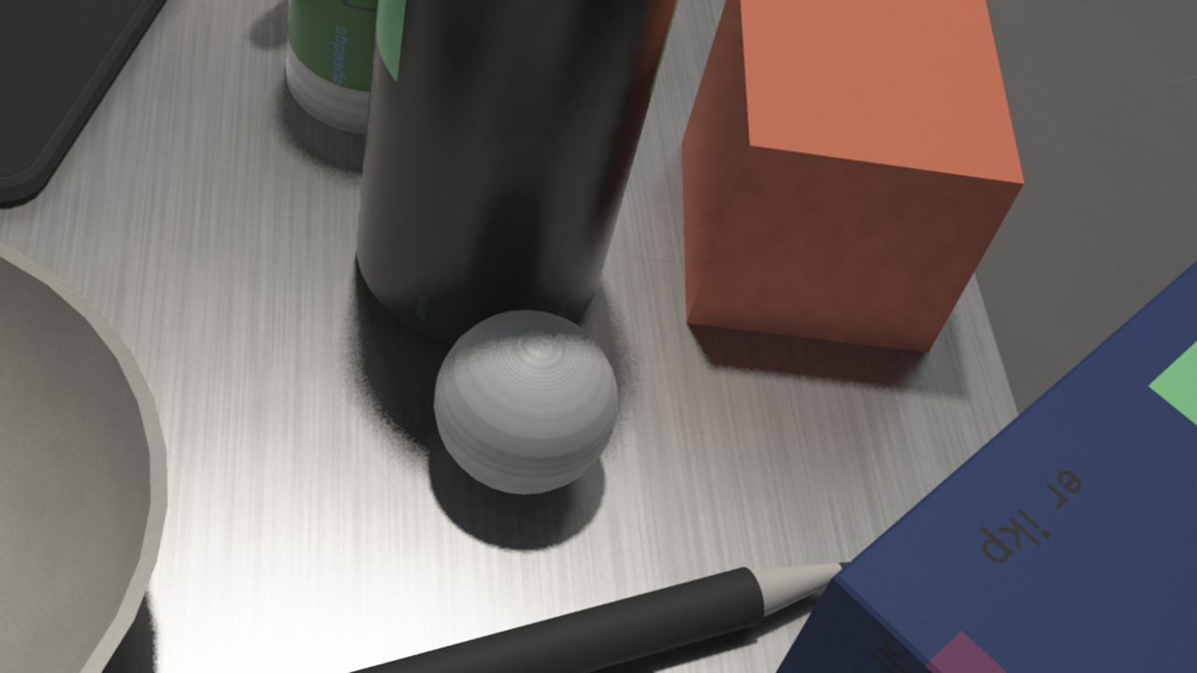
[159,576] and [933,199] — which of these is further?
[933,199]

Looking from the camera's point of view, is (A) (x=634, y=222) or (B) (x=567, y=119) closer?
(B) (x=567, y=119)

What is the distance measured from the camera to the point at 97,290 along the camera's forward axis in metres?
0.37

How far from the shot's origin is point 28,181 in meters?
0.38

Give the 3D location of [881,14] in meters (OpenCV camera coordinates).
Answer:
(0.068, -0.077, 0.380)

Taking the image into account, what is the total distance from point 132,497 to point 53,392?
3.6 centimetres

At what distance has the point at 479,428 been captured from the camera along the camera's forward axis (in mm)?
327

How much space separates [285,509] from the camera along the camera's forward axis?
0.34m

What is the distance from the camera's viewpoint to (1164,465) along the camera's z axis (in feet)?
0.99

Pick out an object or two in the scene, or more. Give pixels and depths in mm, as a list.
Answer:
- ball (526, 402): 325 mm

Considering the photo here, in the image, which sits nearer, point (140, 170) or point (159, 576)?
point (159, 576)

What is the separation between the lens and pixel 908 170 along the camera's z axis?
1.147ft

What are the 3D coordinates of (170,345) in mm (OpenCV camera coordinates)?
(-97, 2, 361)

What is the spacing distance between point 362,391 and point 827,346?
11.6 centimetres

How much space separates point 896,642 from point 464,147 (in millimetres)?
129

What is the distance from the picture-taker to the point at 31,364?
318 mm

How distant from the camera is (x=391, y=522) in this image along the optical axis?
0.34 meters

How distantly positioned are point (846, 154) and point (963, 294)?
84mm
